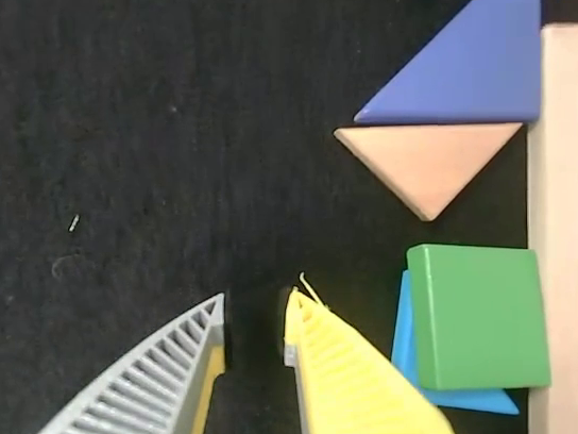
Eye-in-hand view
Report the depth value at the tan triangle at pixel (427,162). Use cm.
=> 12.5 cm.
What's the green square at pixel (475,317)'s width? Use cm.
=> 3.4 cm.
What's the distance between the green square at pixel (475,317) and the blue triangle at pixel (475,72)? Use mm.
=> 63 mm.
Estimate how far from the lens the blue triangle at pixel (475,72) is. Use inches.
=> 5.0 in.
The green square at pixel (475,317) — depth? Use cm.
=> 12.2 cm.
